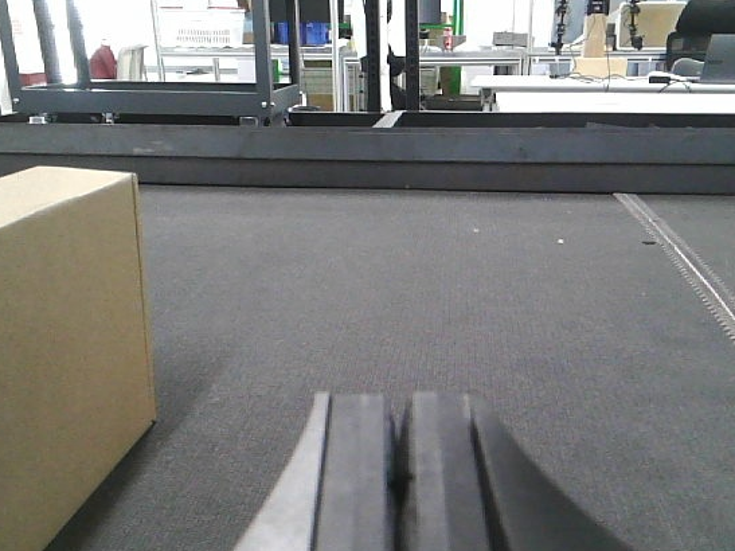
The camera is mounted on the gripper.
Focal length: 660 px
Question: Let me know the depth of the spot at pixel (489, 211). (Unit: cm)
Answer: 78.9 cm

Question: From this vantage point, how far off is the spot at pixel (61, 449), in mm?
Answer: 320 mm

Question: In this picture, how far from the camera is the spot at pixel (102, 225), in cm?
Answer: 33.2 cm

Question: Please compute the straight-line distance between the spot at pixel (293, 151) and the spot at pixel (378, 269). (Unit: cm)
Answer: 33.2 cm

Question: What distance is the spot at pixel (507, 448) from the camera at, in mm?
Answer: 95 mm

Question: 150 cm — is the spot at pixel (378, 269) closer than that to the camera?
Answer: Yes

